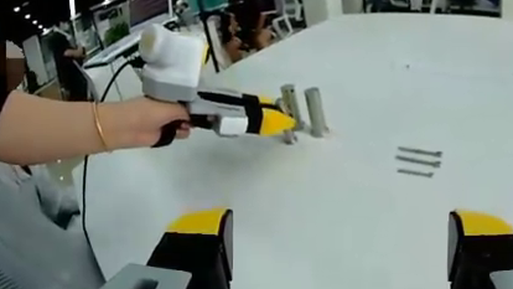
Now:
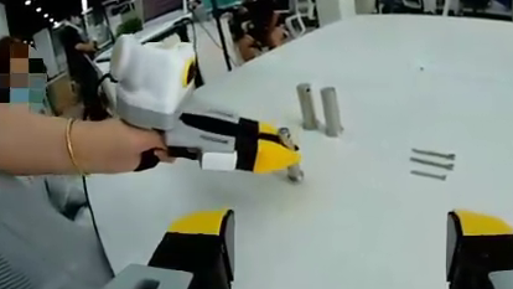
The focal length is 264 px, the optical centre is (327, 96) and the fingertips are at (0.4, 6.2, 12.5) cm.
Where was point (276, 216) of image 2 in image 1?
[269, 214]
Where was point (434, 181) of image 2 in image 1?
[420, 179]
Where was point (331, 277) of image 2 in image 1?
[323, 277]
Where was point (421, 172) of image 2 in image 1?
[407, 171]
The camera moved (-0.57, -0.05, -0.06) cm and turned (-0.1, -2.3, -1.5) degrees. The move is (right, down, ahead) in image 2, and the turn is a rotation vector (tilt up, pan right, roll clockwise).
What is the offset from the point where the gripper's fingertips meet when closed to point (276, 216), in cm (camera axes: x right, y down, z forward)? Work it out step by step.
Match in image 1: (269, 214)
Lens distortion: too large to triangulate
Estimated depth ≈ 23.7 cm
Right of the camera ≈ -5.0 cm
Down from the camera ≈ 11.8 cm
Offset = (right, down, depth) - fingertips = (-5.0, 11.8, 23.7) - (0.4, 6.2, 12.5) = (-5.4, 5.6, 11.2) cm
Between the fingers? no
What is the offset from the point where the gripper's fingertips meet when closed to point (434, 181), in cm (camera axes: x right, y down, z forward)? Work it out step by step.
Match in image 1: (420, 179)
Lens distortion: too large to triangulate
Estimated depth ≈ 24.6 cm
Right of the camera ≈ 11.0 cm
Down from the camera ≈ 8.8 cm
Offset = (right, down, depth) - fingertips = (11.0, 8.8, 24.6) - (0.4, 6.2, 12.5) = (10.6, 2.6, 12.1) cm
Between the fingers? no
